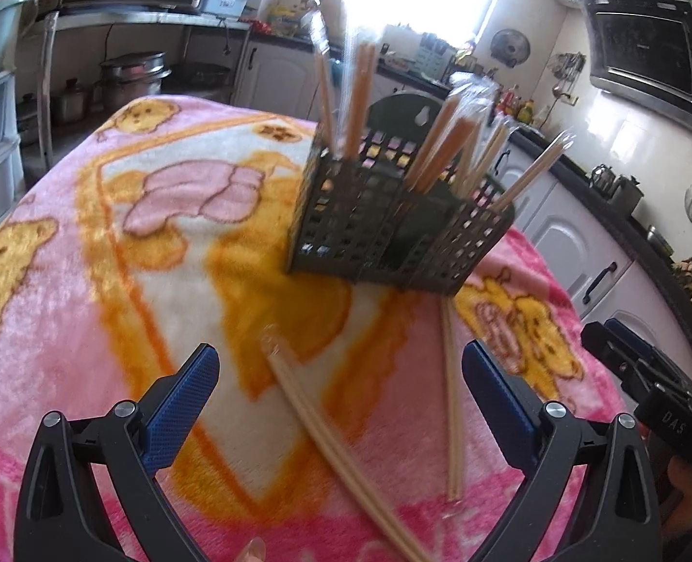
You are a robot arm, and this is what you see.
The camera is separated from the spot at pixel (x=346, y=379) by 19.4 centimetres.
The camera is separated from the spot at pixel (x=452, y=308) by 28.6 centimetres.
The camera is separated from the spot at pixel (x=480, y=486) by 15.9 centimetres.
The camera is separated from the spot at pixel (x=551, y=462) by 4.7 centimetres.
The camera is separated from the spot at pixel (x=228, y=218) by 26.5 centimetres.
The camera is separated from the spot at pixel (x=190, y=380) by 8.4 centimetres.
